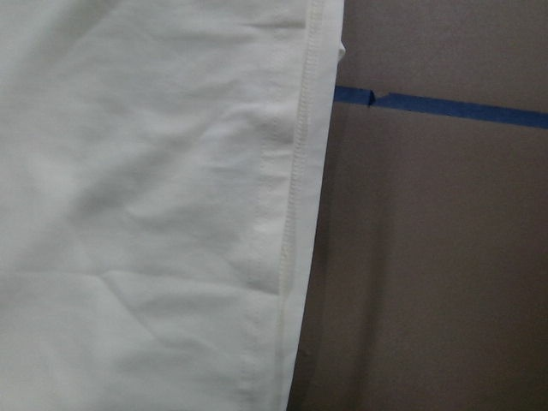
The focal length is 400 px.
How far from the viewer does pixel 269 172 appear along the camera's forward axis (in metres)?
0.25

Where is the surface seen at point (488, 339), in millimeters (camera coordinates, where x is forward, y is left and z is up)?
(241, -130, -83)

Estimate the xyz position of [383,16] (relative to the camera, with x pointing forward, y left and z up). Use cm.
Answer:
(25.3, -6.9, 12.0)

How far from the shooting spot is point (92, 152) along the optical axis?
0.816 ft

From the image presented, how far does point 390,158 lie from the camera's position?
248 millimetres

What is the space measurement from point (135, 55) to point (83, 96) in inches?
1.66

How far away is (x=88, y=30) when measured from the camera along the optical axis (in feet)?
0.83

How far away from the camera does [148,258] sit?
243 millimetres

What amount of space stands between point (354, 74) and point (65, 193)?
197 mm

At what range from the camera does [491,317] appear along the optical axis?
0.24 meters

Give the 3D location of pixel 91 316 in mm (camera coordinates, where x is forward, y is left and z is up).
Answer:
(241, 112, -68)

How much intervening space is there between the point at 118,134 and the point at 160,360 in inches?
5.57

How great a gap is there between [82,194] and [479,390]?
27.2 cm

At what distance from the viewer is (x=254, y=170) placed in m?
0.24

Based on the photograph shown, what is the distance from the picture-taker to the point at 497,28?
250mm

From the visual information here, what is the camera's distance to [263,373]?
0.780ft

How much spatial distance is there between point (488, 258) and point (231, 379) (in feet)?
0.57

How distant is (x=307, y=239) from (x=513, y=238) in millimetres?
127
